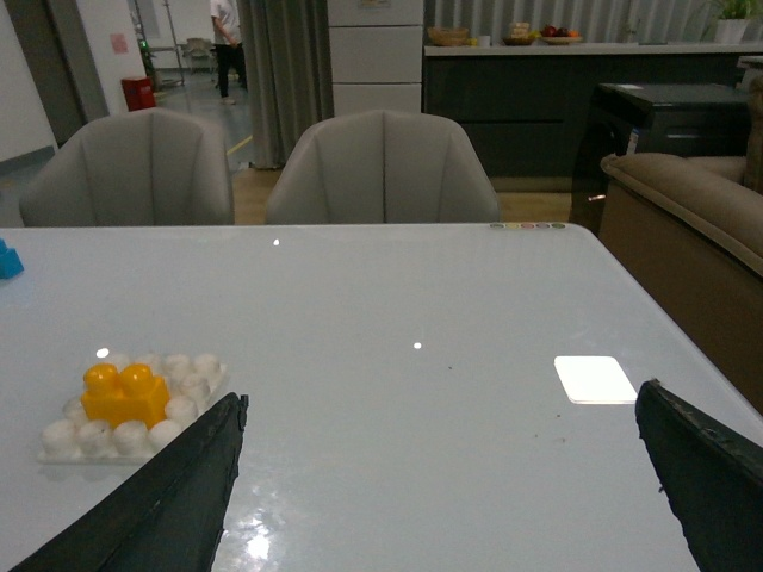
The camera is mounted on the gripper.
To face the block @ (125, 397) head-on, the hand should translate 234 mm left and 218 mm down.
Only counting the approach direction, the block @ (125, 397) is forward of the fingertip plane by 236 mm.
